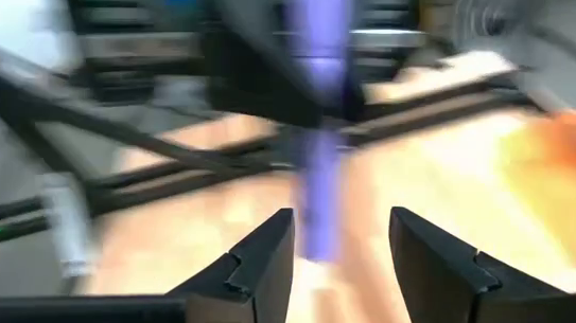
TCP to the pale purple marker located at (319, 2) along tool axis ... 4.5 centimeters
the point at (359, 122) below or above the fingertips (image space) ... above
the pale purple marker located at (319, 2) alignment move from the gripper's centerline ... 0.7 centimeters left, 6.7 centimeters up
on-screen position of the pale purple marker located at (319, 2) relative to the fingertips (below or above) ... above
